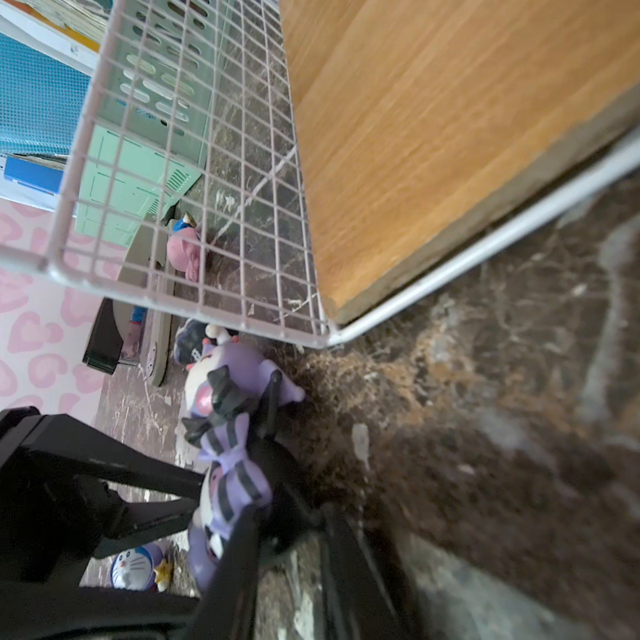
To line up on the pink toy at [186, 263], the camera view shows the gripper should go up.
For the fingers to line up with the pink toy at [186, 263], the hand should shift seven centimetres to the left.
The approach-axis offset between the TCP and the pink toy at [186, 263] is seventeen centimetres.
